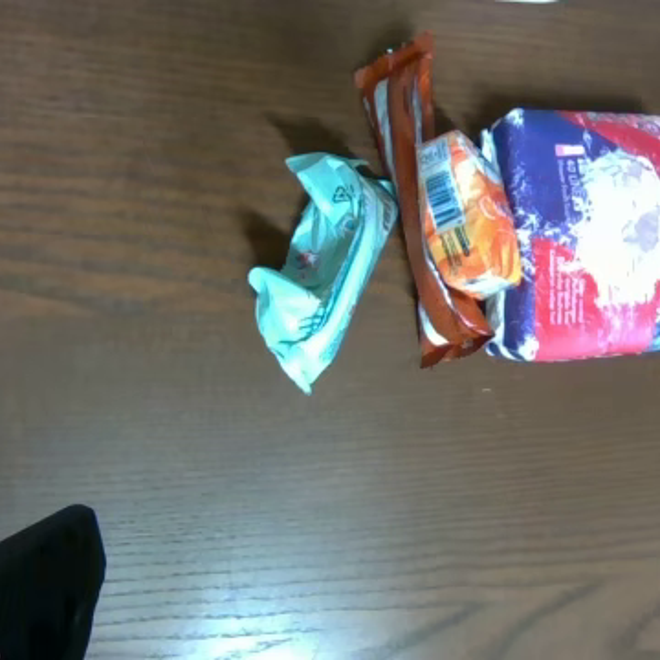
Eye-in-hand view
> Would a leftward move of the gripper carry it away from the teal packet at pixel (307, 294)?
Nope.
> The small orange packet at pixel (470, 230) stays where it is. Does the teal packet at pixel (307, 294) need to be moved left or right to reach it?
Right.
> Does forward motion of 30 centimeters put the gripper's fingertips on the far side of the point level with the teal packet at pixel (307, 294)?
Yep.
